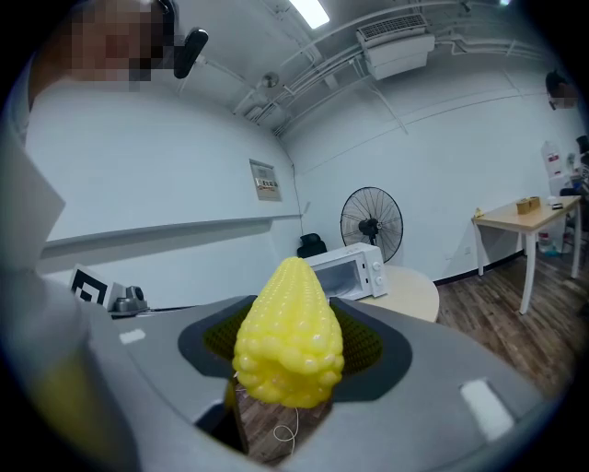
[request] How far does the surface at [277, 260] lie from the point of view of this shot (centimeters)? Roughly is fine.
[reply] 168 centimeters
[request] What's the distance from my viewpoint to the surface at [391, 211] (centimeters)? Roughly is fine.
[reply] 116 centimeters
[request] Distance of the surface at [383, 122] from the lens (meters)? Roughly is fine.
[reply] 1.39 meters
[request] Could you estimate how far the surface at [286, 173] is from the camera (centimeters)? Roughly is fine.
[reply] 210 centimeters
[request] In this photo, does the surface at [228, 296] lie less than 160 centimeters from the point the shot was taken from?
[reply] yes
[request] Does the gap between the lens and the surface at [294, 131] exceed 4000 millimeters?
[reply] no
